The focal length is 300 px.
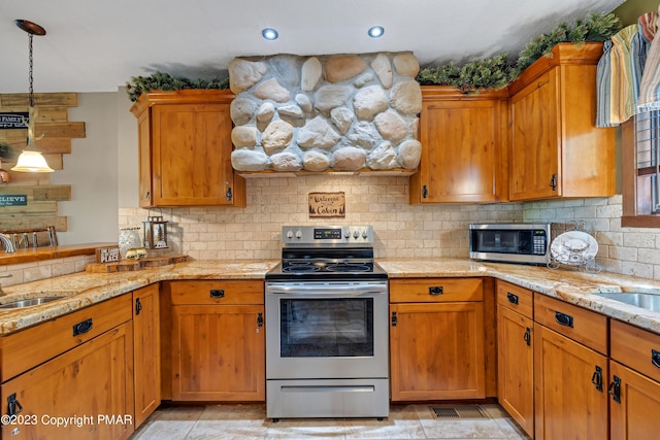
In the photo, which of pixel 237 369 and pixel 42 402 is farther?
pixel 237 369

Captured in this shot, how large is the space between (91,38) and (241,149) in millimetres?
1188

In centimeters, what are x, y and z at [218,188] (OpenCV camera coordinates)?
(-90, -26, 243)

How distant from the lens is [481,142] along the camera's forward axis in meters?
2.39

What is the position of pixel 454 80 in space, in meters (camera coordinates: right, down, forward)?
(0.96, -1.08, 2.35)

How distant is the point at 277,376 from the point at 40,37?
2733 mm

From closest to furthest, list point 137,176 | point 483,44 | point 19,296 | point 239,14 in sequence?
point 19,296
point 239,14
point 483,44
point 137,176

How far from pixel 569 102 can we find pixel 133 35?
2.80 m

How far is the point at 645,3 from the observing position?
168 cm

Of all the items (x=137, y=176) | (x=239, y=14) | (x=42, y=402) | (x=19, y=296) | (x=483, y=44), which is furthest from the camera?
(x=137, y=176)

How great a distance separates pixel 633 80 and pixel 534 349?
1521 mm

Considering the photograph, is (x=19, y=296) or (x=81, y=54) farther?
(x=81, y=54)

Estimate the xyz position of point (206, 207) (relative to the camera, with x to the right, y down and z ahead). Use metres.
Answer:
(-1.10, -0.11, 2.72)

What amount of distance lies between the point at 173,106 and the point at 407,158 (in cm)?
188

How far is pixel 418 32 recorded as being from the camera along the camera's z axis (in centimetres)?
204

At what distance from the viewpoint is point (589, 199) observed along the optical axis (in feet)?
6.58

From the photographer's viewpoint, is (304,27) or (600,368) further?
(304,27)

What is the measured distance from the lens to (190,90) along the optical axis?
2.38 metres

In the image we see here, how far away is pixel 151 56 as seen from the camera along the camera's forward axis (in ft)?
7.36

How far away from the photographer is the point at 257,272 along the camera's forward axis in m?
2.06

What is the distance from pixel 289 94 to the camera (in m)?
2.28

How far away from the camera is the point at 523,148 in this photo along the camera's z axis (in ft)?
7.13

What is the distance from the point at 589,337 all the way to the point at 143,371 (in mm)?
2369
